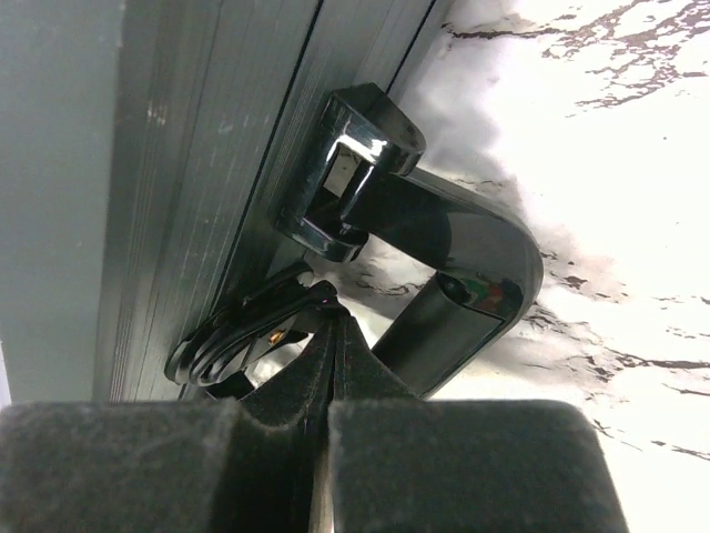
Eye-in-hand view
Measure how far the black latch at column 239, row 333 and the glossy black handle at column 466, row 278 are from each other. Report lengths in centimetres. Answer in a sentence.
The Euclidean distance from the black latch at column 239, row 333 to the glossy black handle at column 466, row 278 measures 6.1 centimetres.
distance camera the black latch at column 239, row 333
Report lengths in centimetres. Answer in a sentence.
Relative to the camera, the black latch at column 239, row 333 sits at a depth of 11.5 centimetres.
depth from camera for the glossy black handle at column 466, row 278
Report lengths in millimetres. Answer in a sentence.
The distance from the camera to the glossy black handle at column 466, row 278 is 107 millimetres.
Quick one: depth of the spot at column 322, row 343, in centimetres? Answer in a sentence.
From the lens, the spot at column 322, row 343 is about 11.4 centimetres away.
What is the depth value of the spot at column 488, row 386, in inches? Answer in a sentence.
The spot at column 488, row 386 appears at a camera distance of 5.7 inches.
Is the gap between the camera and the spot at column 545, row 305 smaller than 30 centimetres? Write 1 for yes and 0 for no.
1
